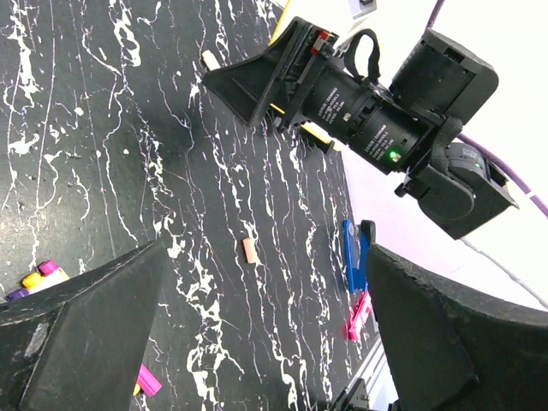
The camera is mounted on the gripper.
Q: distance camera pixel (461,378)
(Unit: cm)
A: 7.4 cm
Q: how far pixel (56,146) from pixel (461,378)
(Unit: cm)
A: 28.2 cm
Q: camera to pixel (518,274) distance pls
(Unit: cm)
A: 30.6 cm
Q: Pixel (244,342) from pixel (230,19), distance? (Unit: cm)
A: 43.8 cm
Q: distance from camera to pixel (56,146)? (Unit: cm)
A: 25.1 cm
